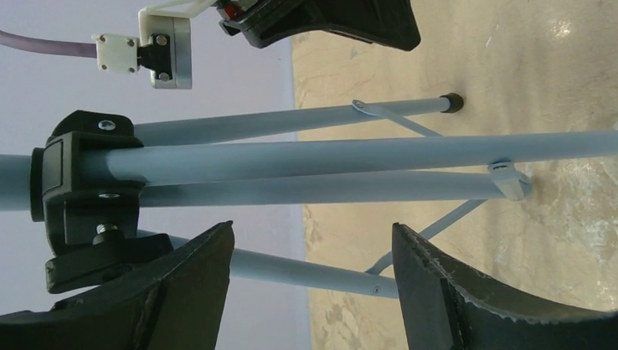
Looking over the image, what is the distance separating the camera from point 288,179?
0.17 m

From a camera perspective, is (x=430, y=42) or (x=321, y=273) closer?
(x=321, y=273)

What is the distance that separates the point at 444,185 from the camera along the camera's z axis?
0.22 metres

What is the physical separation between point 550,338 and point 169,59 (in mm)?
212

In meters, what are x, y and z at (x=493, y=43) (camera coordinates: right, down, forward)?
(0.169, -0.121, 0.317)

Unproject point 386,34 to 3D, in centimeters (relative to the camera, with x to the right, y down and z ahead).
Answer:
(5.0, -9.1, 22.8)

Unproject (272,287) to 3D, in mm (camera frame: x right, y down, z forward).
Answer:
(-61, 190, 613)

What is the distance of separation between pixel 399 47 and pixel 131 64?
0.535 feet

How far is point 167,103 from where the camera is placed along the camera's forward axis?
588mm

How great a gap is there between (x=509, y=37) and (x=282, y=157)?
0.915 ft

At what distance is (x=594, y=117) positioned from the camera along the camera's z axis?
246 mm

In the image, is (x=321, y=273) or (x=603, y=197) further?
(x=603, y=197)

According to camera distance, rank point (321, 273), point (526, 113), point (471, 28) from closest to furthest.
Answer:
point (321, 273), point (526, 113), point (471, 28)

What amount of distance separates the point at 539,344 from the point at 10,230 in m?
0.59

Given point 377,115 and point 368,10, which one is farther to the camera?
point 377,115

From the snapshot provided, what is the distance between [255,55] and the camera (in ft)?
2.21

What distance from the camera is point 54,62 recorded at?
526 millimetres

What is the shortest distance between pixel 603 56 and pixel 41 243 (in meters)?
0.64

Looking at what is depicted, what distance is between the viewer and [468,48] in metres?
0.34

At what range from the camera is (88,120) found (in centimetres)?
14.2

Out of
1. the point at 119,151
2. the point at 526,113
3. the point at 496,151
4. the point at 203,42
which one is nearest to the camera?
the point at 119,151

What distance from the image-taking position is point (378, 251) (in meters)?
0.45

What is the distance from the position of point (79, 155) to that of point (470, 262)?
0.33m
